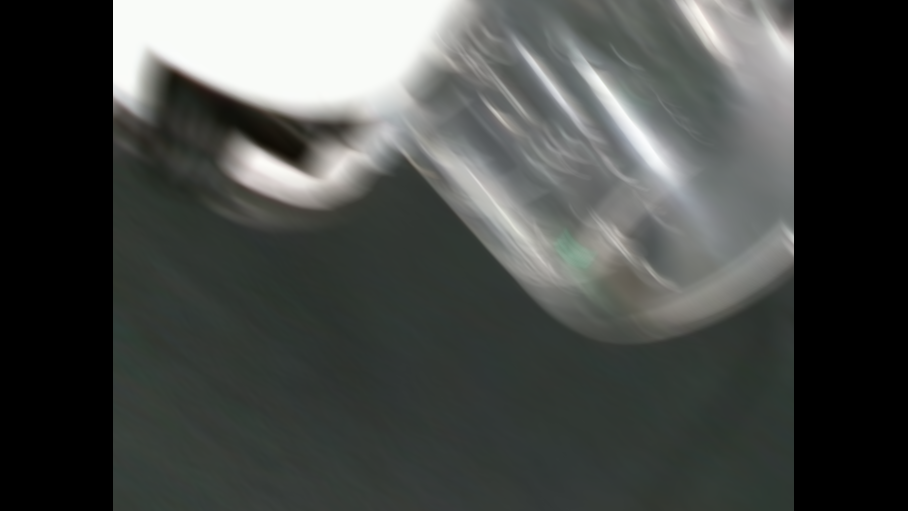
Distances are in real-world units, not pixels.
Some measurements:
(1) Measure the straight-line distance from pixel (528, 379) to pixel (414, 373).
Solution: approx. 49 mm
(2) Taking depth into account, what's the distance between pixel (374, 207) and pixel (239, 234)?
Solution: approx. 49 mm
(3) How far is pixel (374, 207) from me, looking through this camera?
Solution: approx. 245 mm
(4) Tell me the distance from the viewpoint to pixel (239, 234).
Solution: approx. 229 mm
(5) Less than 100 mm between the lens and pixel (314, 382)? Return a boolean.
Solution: false
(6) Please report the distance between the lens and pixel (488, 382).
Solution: approx. 262 mm
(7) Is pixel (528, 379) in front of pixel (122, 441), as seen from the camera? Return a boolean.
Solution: false
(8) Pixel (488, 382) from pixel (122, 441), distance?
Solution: approx. 132 mm
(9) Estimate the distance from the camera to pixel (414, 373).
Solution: approx. 252 mm
